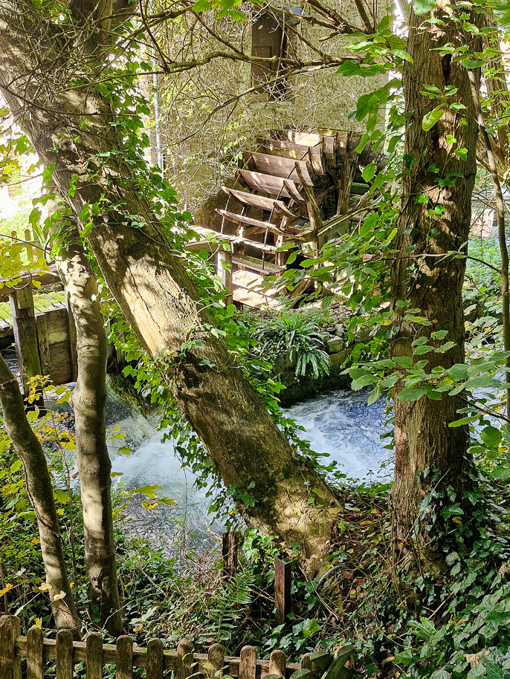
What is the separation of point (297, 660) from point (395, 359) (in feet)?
6.11

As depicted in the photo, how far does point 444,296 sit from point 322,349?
677 cm

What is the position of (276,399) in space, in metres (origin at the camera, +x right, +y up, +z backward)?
(0.15, -0.40, -3.64)

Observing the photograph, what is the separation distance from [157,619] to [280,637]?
1.12m

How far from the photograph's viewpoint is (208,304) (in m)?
3.39

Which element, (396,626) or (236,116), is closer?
(396,626)

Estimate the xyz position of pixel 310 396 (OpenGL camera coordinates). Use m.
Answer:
(0.93, -0.96, -9.27)

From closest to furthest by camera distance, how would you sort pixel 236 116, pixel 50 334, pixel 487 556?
pixel 487 556 < pixel 50 334 < pixel 236 116

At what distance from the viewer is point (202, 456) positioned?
11.4ft

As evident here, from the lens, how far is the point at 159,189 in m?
3.80

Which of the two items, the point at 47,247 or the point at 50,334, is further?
the point at 50,334

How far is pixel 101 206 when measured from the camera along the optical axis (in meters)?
3.16

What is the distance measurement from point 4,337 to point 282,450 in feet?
19.5

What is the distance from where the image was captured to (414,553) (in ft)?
8.24

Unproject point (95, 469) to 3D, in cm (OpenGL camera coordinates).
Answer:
(-104, -85, -360)

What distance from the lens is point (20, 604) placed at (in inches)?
147

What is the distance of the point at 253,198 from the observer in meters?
11.7

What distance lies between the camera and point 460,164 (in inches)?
93.9

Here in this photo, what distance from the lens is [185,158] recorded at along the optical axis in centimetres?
1075

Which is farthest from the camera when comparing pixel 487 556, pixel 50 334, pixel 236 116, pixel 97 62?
pixel 236 116

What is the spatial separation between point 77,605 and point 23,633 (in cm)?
39

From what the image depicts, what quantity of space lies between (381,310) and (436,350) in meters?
0.92

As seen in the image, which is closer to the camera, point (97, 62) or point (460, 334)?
point (460, 334)
